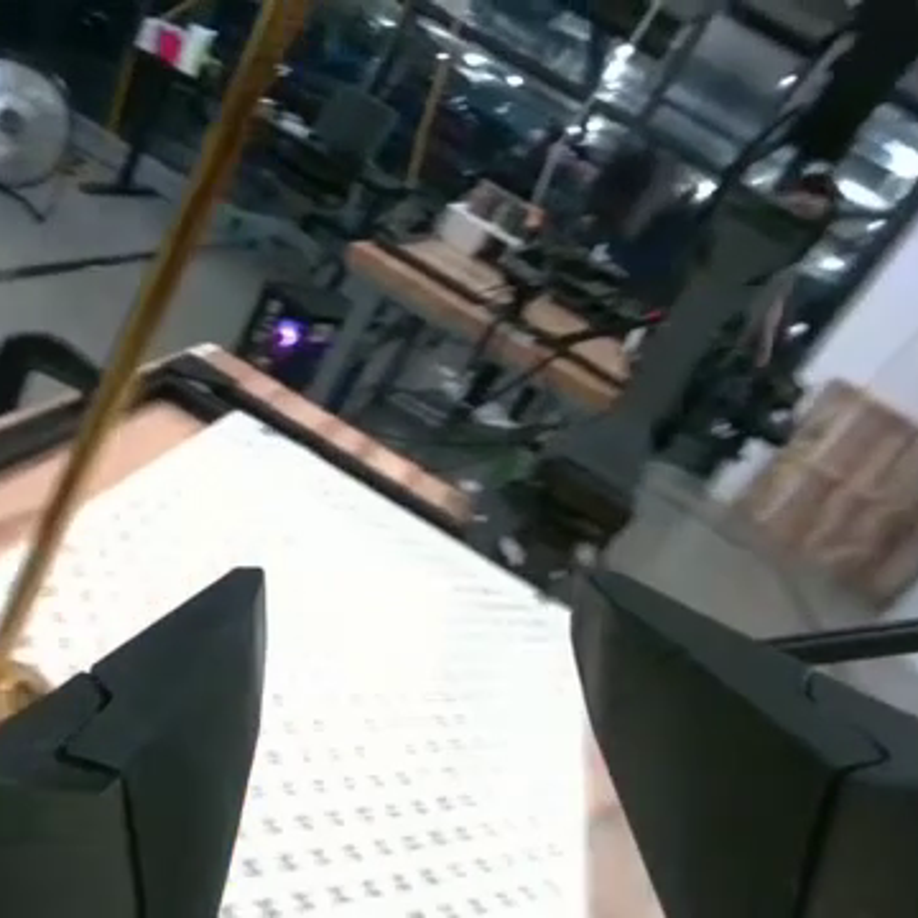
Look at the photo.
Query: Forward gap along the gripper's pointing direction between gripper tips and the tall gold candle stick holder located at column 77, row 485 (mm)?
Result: 62 mm
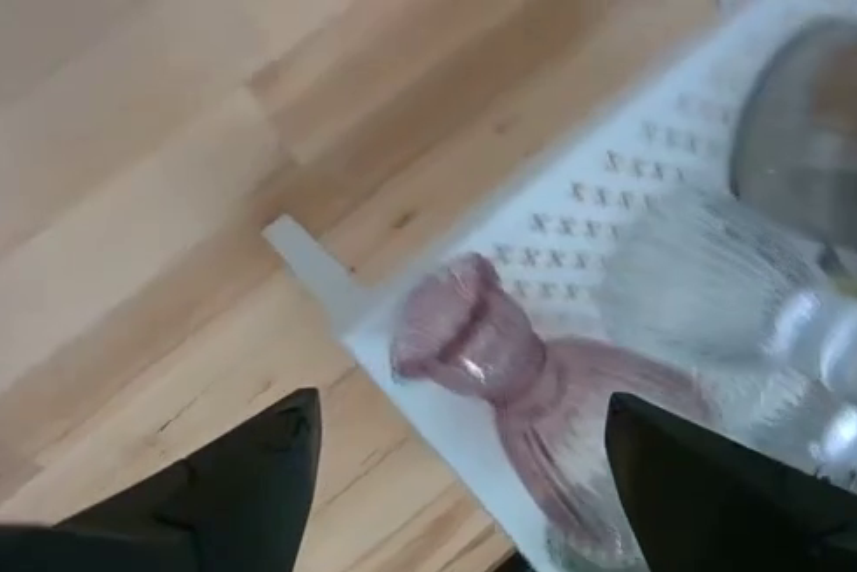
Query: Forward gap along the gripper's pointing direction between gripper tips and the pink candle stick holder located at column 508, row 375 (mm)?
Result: 55 mm
